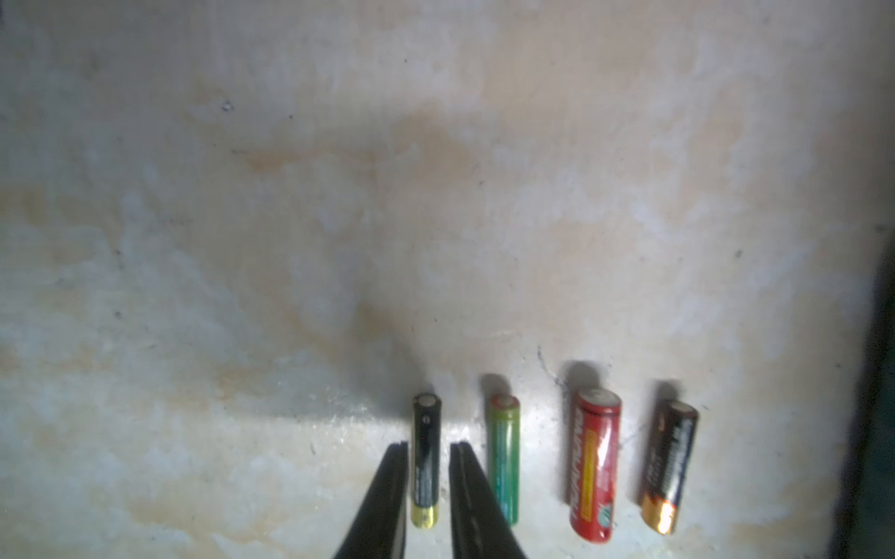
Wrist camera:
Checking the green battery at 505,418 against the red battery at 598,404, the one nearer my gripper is the green battery.
